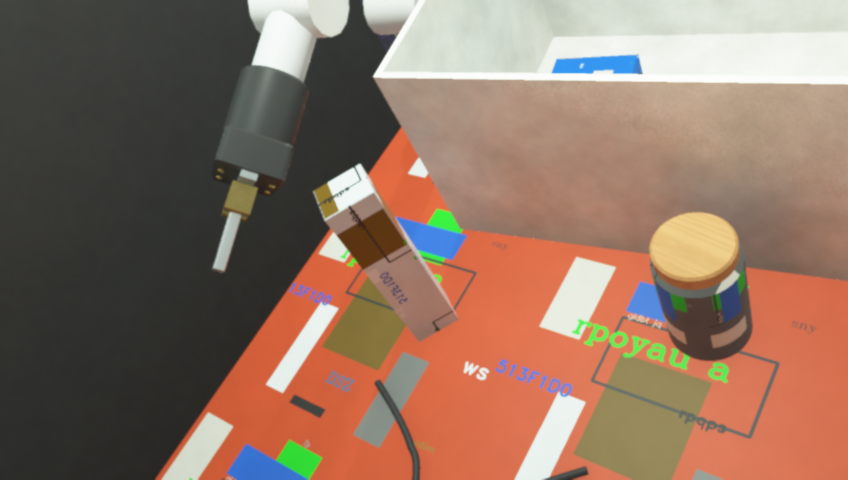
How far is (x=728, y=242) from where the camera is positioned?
0.544 metres

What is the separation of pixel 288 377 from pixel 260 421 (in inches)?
2.02

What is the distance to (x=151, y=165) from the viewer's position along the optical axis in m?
1.003

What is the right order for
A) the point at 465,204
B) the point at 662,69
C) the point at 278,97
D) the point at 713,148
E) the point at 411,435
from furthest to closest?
the point at 662,69
the point at 465,204
the point at 411,435
the point at 278,97
the point at 713,148

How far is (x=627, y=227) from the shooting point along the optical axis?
68.7 centimetres

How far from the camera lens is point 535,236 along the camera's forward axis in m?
0.766

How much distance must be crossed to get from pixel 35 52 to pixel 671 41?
0.712 meters

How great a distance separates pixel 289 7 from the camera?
2.069ft

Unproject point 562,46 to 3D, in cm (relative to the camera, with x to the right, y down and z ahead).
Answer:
(16.7, -23.4, 92.5)

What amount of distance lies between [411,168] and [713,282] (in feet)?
1.439

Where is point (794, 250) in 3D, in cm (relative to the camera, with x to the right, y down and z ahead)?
(29.9, 0.8, 61.8)

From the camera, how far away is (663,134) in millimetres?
569

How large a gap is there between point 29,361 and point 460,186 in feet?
1.912

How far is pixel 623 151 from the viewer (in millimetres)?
604

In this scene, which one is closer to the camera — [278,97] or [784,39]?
[278,97]

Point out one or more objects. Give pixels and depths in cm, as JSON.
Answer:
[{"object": "jar", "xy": [702, 285], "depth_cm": 54.1}]

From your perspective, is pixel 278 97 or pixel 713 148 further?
pixel 278 97

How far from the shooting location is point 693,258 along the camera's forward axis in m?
0.547
